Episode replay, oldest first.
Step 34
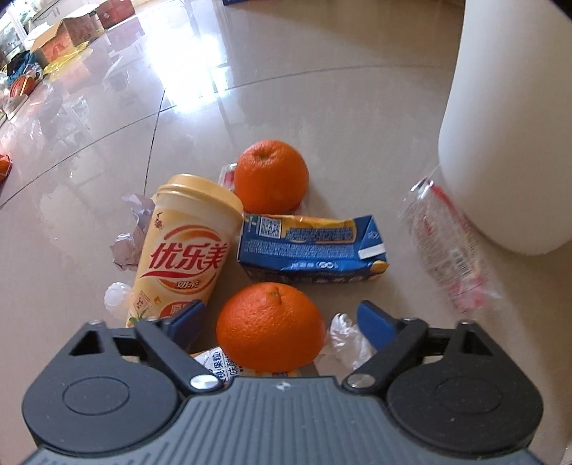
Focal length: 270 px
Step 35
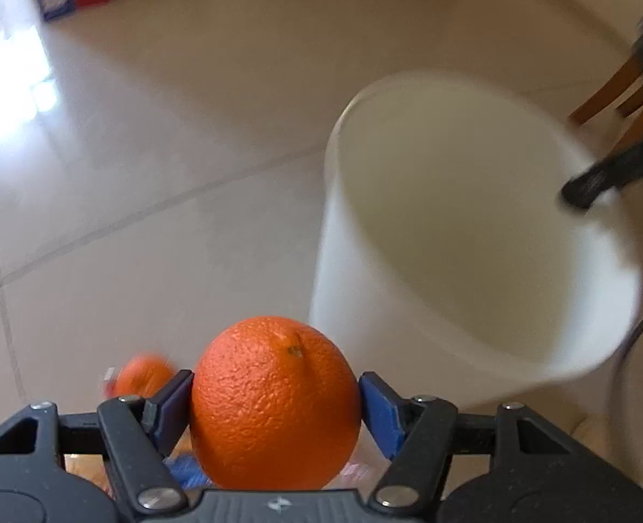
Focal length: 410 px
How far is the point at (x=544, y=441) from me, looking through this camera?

7.8 centimetres.

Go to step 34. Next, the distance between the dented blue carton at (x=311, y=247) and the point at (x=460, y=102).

19.1 centimetres.

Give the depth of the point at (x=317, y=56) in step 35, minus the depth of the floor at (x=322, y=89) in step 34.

40.1 centimetres.

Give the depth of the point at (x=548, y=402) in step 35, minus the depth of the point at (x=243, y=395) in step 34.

40.2 centimetres.

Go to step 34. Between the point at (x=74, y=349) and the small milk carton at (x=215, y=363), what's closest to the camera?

The point at (x=74, y=349).

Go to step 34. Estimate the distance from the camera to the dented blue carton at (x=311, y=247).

20.2 centimetres.

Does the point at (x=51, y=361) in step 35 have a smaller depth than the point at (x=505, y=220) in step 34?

No.

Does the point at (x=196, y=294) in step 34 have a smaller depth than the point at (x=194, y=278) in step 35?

Yes.

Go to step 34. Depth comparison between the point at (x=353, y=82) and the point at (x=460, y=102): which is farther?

The point at (x=353, y=82).

